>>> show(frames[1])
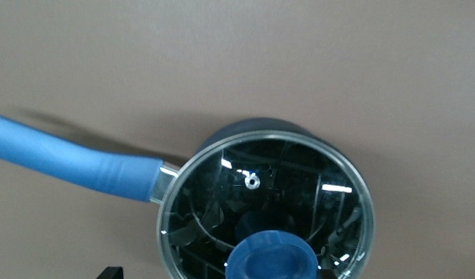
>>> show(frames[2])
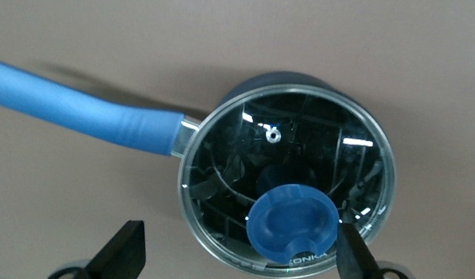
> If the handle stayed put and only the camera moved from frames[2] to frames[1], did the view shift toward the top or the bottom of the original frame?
the top
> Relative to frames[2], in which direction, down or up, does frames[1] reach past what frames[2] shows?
up
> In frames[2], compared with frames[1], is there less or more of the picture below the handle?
more
